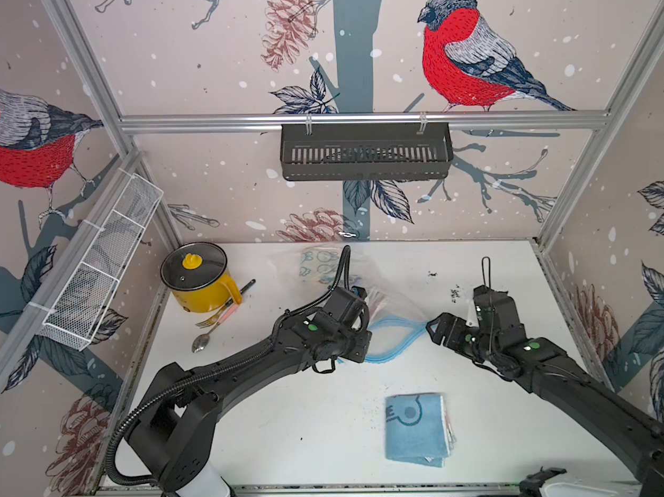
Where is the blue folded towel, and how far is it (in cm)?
(420, 430), 84.1 cm
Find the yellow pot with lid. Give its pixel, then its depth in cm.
(198, 278), 98.3 cm
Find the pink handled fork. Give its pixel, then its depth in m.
(205, 333), 1.013 m
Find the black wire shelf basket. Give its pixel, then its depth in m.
(312, 152), 0.956 m
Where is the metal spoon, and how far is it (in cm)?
(200, 342), 100.9 cm
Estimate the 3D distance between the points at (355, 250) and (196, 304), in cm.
50.2
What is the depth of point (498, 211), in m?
1.200
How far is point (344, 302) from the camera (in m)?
0.667
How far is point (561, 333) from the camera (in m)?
1.029
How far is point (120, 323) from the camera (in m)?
0.983
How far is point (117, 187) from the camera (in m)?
0.877
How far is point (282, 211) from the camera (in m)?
1.194
